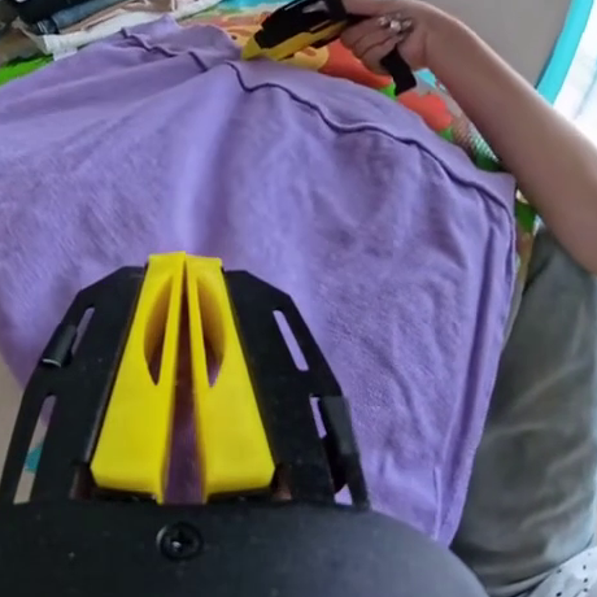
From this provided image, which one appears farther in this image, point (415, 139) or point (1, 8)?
point (1, 8)

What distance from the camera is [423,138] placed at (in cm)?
32.5

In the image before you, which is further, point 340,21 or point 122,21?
point 122,21

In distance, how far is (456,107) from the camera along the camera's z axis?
44.8cm

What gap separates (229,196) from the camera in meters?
0.246

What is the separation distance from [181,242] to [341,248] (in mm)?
105

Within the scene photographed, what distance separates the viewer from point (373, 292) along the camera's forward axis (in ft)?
0.743

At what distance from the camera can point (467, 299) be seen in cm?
24.5

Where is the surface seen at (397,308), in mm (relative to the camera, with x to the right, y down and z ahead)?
(60, 7, 223)

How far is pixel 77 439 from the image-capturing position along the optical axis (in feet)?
0.197

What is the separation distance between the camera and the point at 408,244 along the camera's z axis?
0.256 metres

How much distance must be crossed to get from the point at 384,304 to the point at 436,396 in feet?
0.201

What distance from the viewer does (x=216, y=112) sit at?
11.63 inches

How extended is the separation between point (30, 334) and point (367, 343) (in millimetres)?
180

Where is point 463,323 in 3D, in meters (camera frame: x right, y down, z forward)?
(0.109, 0.018, 0.234)

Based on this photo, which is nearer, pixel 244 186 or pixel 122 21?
pixel 244 186

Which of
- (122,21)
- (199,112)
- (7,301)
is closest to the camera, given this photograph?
(7,301)

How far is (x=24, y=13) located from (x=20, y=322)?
0.610 meters

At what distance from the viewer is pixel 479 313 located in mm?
245

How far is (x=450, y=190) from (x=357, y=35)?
0.203m

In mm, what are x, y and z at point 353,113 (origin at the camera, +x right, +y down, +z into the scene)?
(60, -172, 325)

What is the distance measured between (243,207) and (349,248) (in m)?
0.077

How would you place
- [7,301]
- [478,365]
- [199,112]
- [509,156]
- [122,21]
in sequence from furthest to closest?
[122,21], [509,156], [199,112], [478,365], [7,301]
